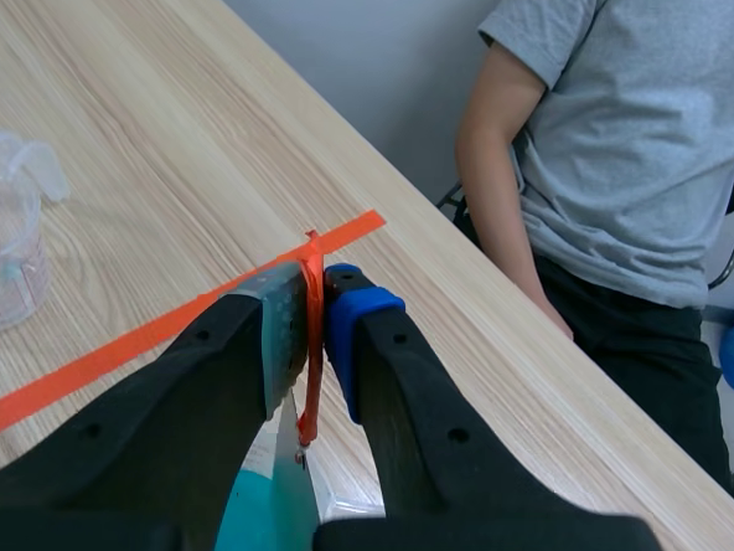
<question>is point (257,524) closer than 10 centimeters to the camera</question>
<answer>No</answer>
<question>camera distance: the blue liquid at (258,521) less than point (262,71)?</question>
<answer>Yes</answer>
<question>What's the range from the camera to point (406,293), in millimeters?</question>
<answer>About 435 millimeters from the camera.</answer>
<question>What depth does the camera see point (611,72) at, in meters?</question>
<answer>Roughly 0.644 meters from the viewpoint.</answer>
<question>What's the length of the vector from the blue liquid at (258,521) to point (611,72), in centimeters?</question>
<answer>Best guess: 67.6 centimeters.</answer>
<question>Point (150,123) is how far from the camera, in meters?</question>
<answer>It's about 0.463 meters away.</answer>
